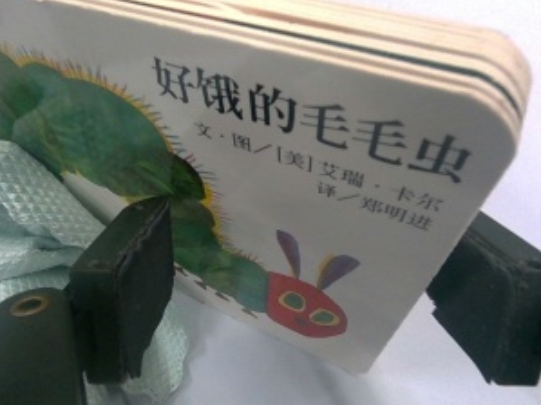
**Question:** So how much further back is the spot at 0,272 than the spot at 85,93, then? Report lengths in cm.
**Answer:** Approx. 6 centimetres.

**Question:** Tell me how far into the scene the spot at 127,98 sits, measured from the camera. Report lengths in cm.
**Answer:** Approx. 7 centimetres.

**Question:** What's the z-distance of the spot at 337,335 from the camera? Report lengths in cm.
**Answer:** Approx. 11 centimetres.

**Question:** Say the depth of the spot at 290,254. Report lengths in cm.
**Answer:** Approx. 8 centimetres.

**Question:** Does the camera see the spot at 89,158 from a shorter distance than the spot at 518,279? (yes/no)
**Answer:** No.

